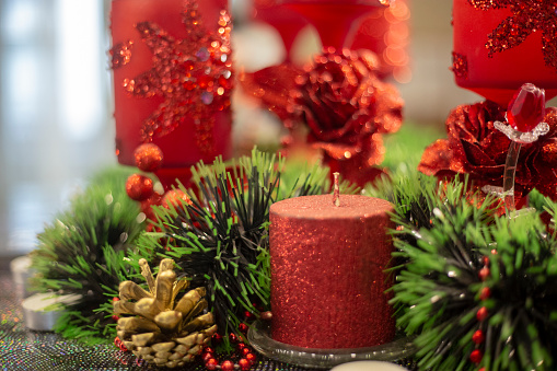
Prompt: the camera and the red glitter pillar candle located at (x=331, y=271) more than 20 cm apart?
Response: yes

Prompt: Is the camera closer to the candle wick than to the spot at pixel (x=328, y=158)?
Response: yes

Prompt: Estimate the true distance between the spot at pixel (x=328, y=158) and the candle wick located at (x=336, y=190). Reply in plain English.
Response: Just about 15.7 cm.

